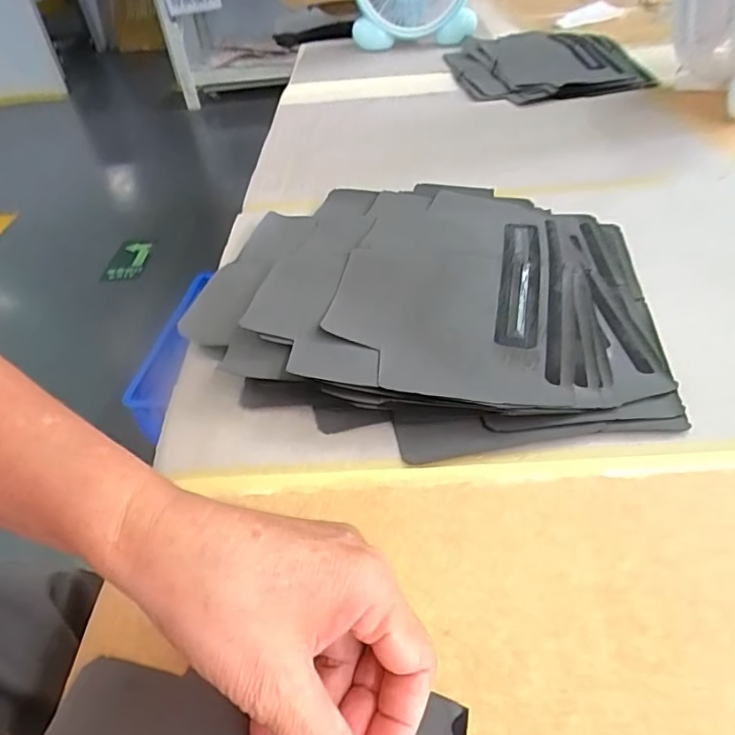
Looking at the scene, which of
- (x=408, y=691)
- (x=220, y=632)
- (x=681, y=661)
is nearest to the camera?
(x=220, y=632)

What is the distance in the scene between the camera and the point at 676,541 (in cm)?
27.1

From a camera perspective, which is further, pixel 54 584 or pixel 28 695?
pixel 54 584

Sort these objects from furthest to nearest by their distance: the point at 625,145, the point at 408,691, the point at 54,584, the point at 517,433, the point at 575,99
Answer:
1. the point at 575,99
2. the point at 625,145
3. the point at 54,584
4. the point at 517,433
5. the point at 408,691

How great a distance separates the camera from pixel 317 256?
465 mm

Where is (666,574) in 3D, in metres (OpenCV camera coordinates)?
(0.142, 0.098, 0.261)

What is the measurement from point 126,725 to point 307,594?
0.365 feet

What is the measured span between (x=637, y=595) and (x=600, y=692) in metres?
0.050

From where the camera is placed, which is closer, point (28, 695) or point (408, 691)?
point (408, 691)

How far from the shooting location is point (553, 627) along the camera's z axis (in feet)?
0.807

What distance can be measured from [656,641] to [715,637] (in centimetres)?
2.6

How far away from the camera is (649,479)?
0.301 m

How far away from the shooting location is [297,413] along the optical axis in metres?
0.356

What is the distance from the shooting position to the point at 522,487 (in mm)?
304

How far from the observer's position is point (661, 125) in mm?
688

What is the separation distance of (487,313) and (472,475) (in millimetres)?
127

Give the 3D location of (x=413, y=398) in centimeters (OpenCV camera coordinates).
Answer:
(2.8, 1.9, 33.5)

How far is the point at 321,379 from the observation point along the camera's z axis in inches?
13.44

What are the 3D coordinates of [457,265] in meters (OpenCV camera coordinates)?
(0.070, -0.080, 0.430)

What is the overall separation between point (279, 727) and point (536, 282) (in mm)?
327

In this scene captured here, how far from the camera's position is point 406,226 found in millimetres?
489

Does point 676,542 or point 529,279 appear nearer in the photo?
point 676,542

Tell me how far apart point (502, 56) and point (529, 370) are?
70.0cm
